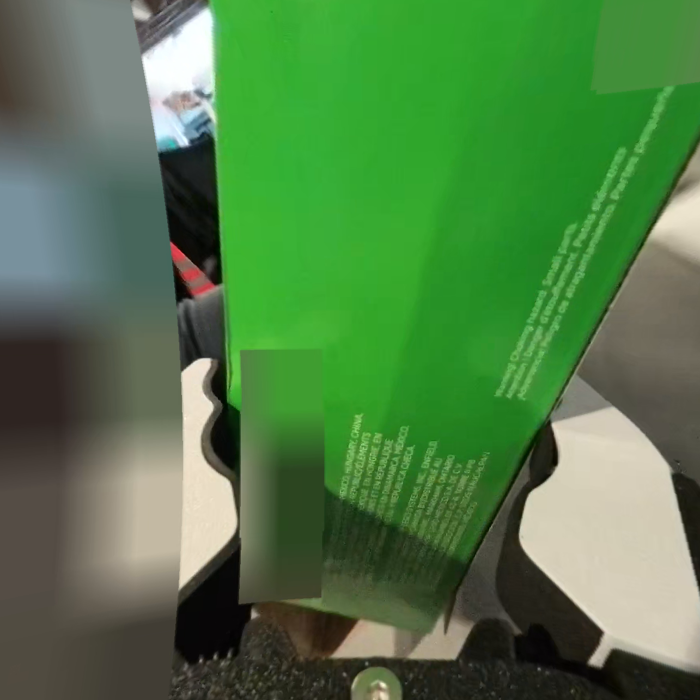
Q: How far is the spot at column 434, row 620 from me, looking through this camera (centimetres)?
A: about 12.6 cm
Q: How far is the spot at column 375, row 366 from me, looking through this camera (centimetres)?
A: about 8.9 cm
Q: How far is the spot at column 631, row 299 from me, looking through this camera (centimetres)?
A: about 36.6 cm
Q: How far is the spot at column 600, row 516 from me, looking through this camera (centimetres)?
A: about 7.0 cm
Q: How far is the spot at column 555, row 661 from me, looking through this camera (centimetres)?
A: about 6.1 cm
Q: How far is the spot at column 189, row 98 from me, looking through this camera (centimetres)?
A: about 525.9 cm
